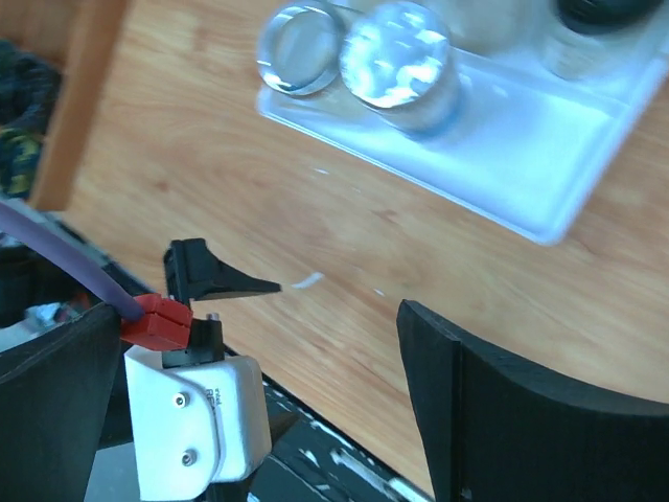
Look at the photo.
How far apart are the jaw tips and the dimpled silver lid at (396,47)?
0.163 m.
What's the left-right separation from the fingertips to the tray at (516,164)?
Right by 0.184 m.
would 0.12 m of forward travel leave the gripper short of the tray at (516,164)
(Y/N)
Y.
